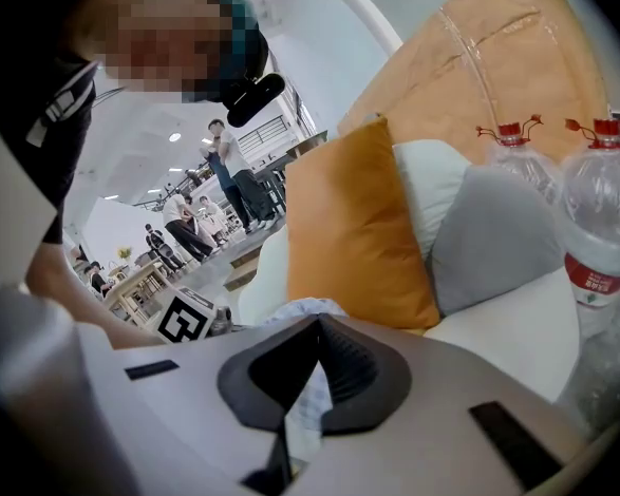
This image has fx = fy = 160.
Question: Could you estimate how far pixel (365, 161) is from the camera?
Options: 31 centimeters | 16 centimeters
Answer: 31 centimeters

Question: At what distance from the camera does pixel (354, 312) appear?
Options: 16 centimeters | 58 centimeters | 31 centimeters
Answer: 31 centimeters

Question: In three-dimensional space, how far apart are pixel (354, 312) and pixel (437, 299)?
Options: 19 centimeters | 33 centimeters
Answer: 19 centimeters

